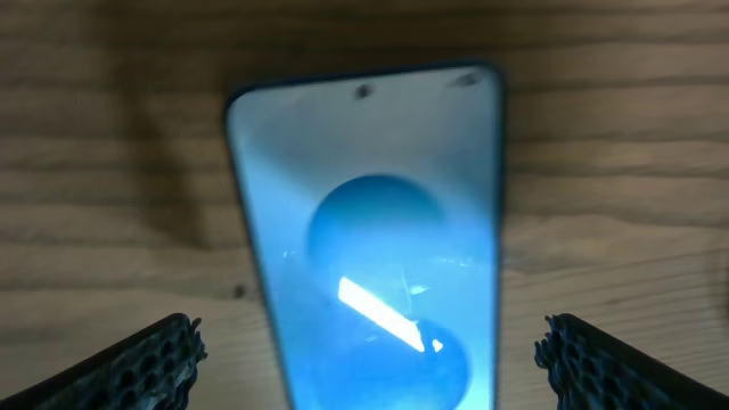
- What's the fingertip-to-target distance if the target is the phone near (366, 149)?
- 0.049 m.
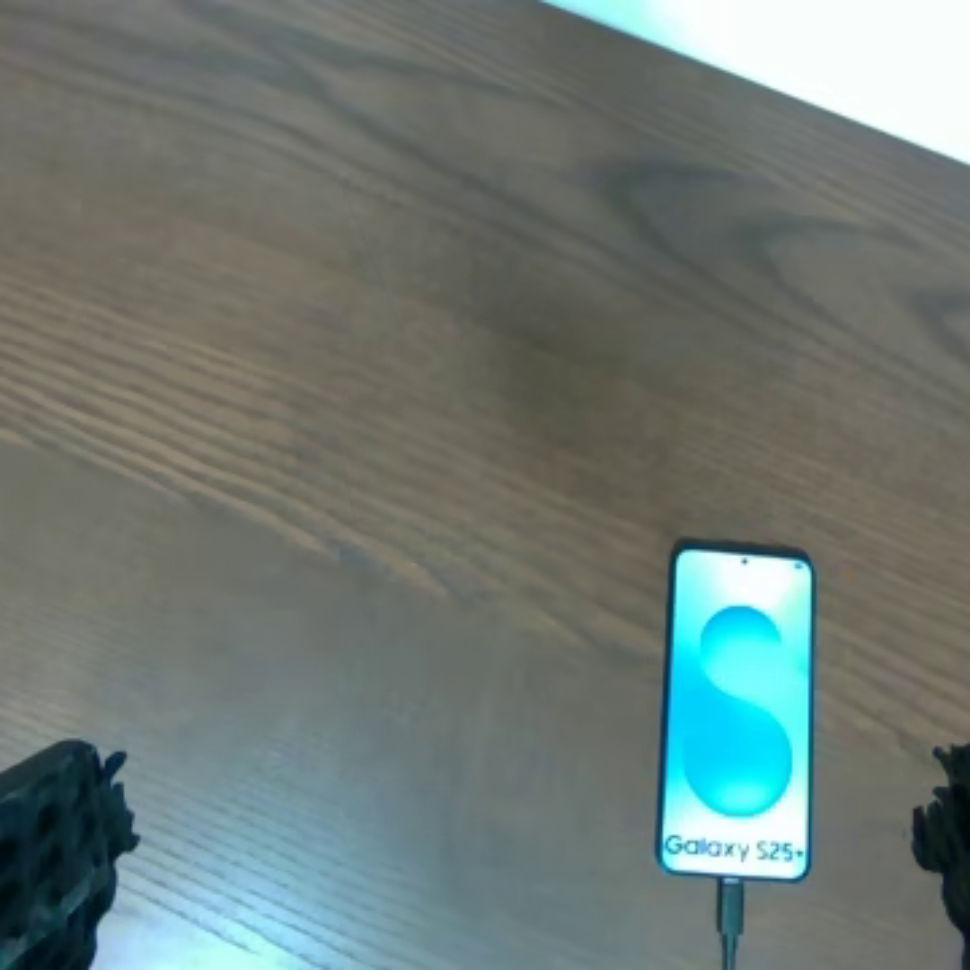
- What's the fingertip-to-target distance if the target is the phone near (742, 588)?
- 0.370 m.
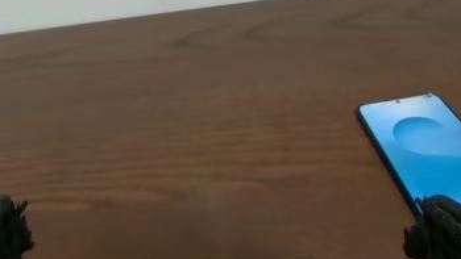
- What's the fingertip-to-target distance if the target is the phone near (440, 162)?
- 0.272 m.
